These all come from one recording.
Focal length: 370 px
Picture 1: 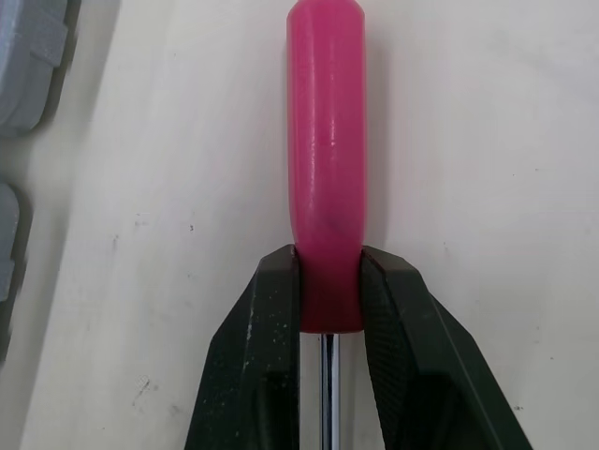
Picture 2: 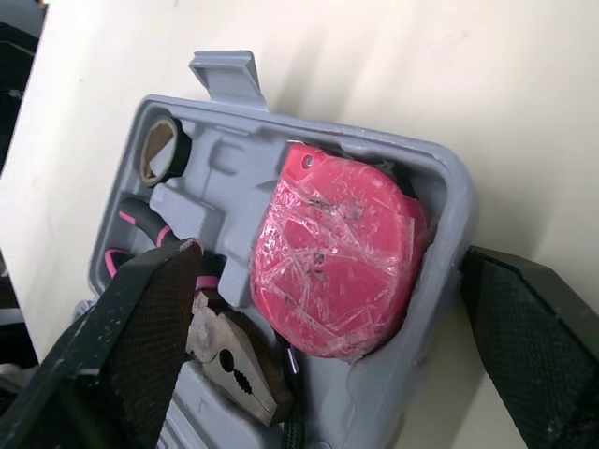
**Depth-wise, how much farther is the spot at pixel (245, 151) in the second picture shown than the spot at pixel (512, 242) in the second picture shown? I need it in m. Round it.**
0.06

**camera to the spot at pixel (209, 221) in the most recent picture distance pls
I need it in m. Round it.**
0.15

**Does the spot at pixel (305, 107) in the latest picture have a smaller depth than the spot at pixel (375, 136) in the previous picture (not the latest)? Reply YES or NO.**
NO

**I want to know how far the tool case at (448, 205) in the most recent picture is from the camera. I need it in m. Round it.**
0.08

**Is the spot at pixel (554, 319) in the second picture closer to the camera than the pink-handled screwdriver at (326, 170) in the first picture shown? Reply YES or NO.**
YES

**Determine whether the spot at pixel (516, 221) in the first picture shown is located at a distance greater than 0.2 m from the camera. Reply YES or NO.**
NO

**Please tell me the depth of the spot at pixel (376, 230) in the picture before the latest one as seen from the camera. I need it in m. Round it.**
0.10

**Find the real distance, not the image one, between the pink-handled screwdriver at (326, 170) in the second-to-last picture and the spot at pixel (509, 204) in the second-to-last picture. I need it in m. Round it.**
0.05

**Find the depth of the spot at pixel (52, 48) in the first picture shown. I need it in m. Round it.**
0.11

